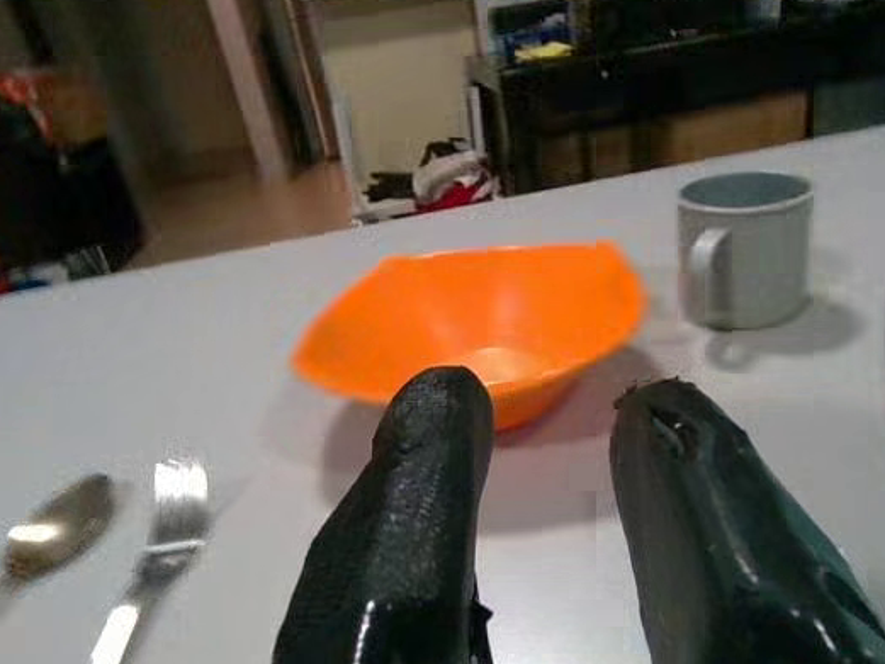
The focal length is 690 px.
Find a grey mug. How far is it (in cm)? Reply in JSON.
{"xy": [743, 248], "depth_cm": 38.1}
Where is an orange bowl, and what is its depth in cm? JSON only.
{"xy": [474, 318], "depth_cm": 42.1}
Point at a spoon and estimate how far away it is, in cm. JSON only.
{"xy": [39, 540], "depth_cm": 31.4}
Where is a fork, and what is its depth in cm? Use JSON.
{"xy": [143, 579], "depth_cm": 29.5}
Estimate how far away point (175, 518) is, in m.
0.318
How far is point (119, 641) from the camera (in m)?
0.268
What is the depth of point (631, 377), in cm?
38.5
